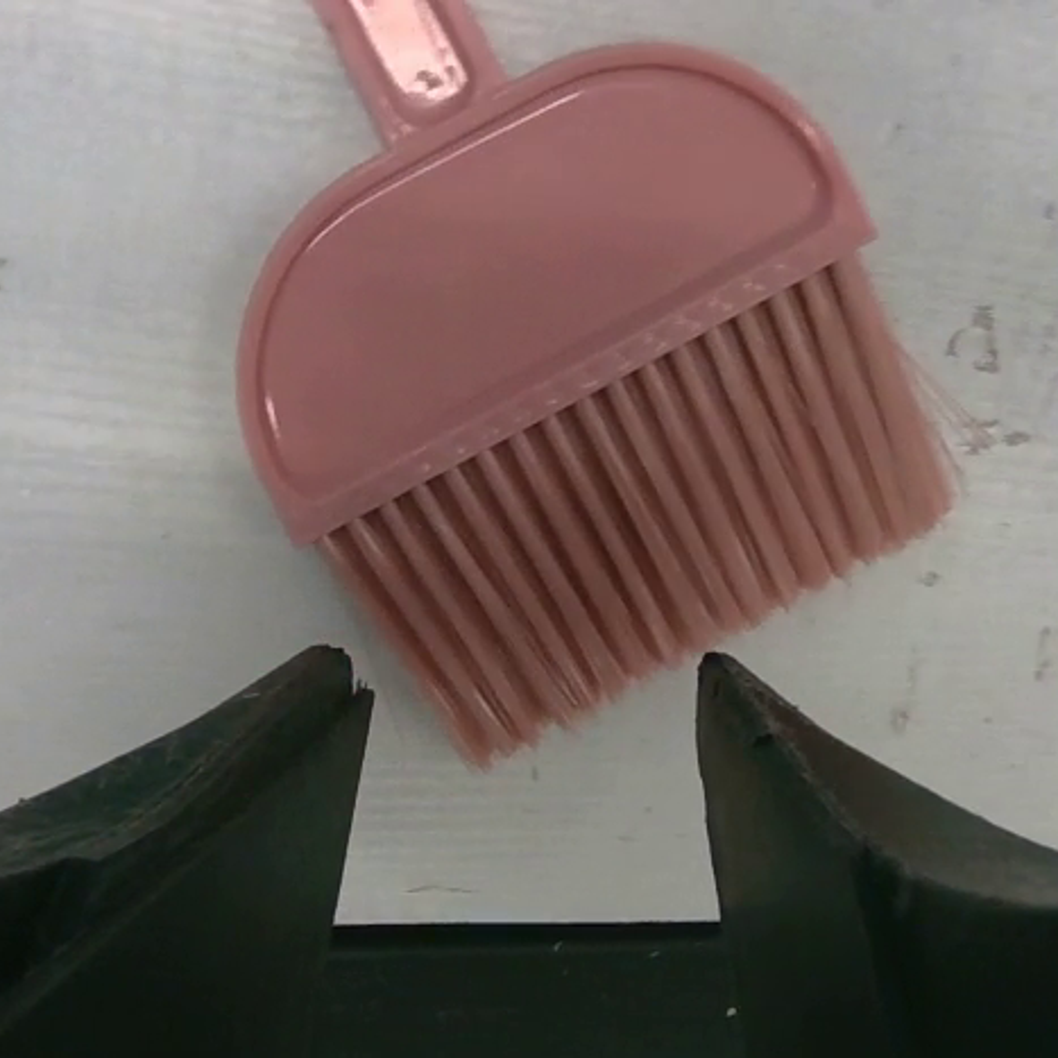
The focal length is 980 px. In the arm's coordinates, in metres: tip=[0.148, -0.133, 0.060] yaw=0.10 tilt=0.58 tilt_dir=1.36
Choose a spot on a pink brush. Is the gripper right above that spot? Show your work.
Pink brush: at (592, 436)
Where the gripper would land: (487, 569)
Error right in the image ~ 0.020 m
Error up in the image ~ 0.026 m
Image right, in the arm's axes = (cos(yaw), sin(yaw)) = (cos(0.10), sin(0.10)) = (0.995, 0.100)
Image up, in the arm's axes = (-sin(yaw), cos(yaw)) = (-0.100, 0.995)
Move = error right * image right + error up * image up = 0.020 * (0.995, 0.100) + 0.026 * (-0.100, 0.995) = (0.017, 0.028) m
New position = tip + move = (0.148, -0.133) + (0.017, 0.028) = (0.165, -0.105) m
Distance to move = sqrt(0.017**2 + 0.028**2) = 0.033 m
Lined up (within 0.02 m)? 0.033 >= 0.02, so no
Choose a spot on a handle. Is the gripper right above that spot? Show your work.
Handle: at (390, 57)
Where the gripper would land: (487, 569)
Error right in the image ~ -0.014 m
Error up in the image ~ 0.090 m
Image right, in the arm's axes = (cos(yaw), sin(yaw)) = (cos(0.10), sin(0.10)) = (0.995, 0.100)
Image up, in the arm's axes = (-sin(yaw), cos(yaw)) = (-0.100, 0.995)
Move = error right * image right + error up * image up = -0.014 * (0.995, 0.100) + 0.090 * (-0.100, 0.995) = (-0.023, 0.088) m
New position = tip + move = (0.148, -0.133) + (-0.023, 0.088) = (0.125, -0.045) m
Distance to move = sqrt((-0.023)**2 + 0.088**2) = 0.091 m
Lined up (within 0.02 m)? 0.091 >= 0.02, so no
